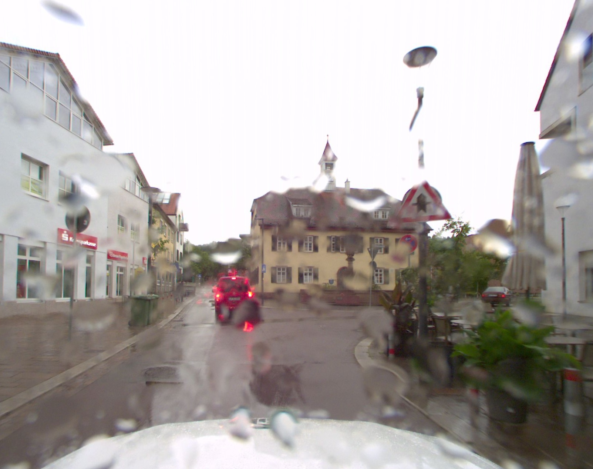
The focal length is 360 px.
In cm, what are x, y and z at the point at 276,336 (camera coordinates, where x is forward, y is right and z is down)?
(1004, -62, 288)

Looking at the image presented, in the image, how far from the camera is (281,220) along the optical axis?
1409 inches

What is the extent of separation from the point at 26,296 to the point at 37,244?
89.9 inches

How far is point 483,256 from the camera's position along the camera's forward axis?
5541mm

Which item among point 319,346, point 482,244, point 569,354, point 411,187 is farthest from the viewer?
point 319,346

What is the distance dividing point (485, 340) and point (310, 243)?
35.2 meters

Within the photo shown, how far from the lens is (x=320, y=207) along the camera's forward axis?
39.2m

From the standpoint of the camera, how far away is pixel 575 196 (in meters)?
18.7

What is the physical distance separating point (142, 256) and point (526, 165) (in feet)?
95.7

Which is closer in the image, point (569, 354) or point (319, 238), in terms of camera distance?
point (569, 354)

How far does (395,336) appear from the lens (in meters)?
7.66

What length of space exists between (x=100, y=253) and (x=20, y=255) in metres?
4.70

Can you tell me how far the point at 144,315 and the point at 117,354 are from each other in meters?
5.03

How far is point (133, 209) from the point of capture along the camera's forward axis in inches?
1114

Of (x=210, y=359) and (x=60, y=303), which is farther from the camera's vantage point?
(x=60, y=303)

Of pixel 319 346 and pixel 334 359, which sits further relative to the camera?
pixel 319 346

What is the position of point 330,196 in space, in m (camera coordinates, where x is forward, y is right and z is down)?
(6.13, 0.51, -0.59)

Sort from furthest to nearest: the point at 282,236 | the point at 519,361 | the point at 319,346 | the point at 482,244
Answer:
the point at 282,236 > the point at 319,346 > the point at 482,244 > the point at 519,361

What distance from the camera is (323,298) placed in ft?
82.2

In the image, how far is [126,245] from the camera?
2676cm

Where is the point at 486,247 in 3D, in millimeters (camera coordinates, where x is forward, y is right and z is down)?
(5587, 2737, 214)

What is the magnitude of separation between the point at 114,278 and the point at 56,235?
9.51m

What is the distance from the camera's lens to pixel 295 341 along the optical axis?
9063mm
